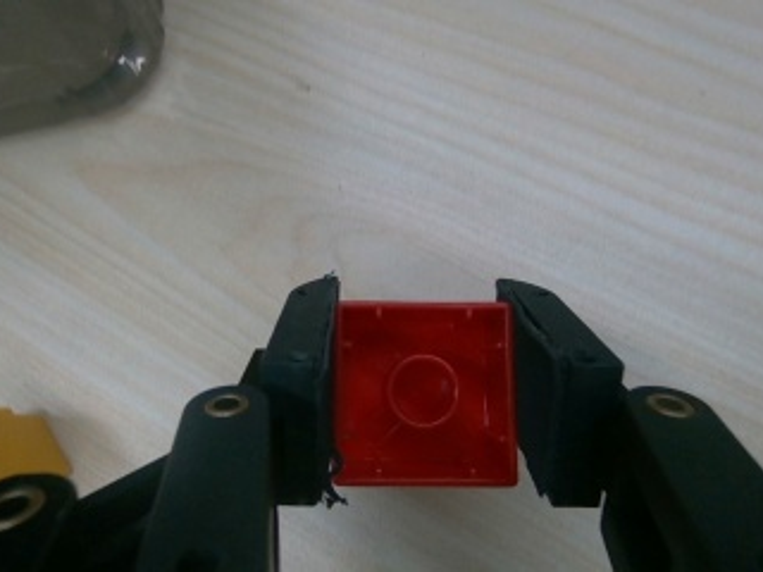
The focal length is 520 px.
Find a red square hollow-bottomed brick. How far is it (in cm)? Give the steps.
Position in the image: (425, 387)
Endpoints: (425, 303), (425, 485)
Size in pixels = 485 − 303 = 182 px
Real size ≈ 3.0 cm
Depth = focal length × real size ÷ size in pixels = 520 × 3.0 ÷ 182 = 8.6 cm
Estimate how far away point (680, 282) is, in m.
0.140
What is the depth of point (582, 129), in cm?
15.5
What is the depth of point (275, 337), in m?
0.080
